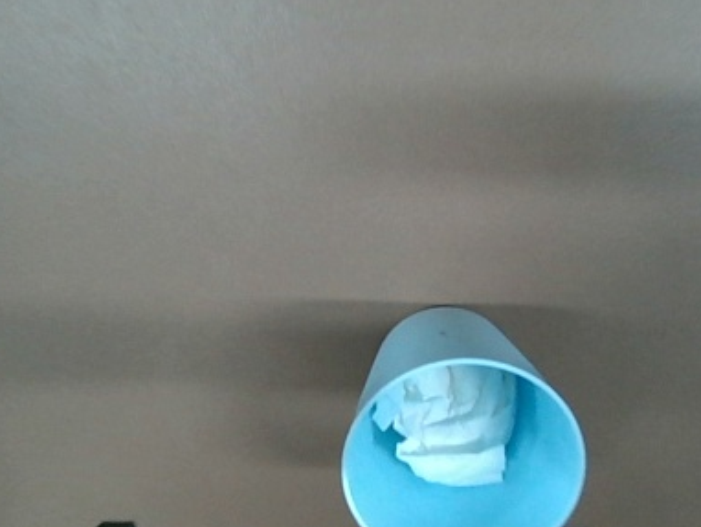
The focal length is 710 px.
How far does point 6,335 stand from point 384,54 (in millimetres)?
192

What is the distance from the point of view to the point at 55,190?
11.23 inches

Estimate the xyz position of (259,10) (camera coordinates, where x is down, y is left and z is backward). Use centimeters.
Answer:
(-9.2, 3.3, -26.5)

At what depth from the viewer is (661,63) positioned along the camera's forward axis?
0.26 metres

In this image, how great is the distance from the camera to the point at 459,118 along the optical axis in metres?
0.27

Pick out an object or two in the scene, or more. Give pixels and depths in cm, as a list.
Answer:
- paler cup (465, 465): 26.0 cm

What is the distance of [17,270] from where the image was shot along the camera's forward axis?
0.966 ft

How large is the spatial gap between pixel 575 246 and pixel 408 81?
3.67 inches

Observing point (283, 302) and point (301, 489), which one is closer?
point (283, 302)

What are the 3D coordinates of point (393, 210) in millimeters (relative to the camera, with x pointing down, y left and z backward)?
(-21, -17, -282)

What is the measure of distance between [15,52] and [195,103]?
0.222 feet

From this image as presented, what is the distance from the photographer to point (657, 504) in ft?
1.02

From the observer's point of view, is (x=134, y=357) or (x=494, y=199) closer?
(x=494, y=199)

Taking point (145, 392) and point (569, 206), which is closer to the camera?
point (569, 206)

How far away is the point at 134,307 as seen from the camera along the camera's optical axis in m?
0.30

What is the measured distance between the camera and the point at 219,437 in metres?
0.31

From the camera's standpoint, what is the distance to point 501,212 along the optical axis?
0.28 m

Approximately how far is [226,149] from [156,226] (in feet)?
0.14
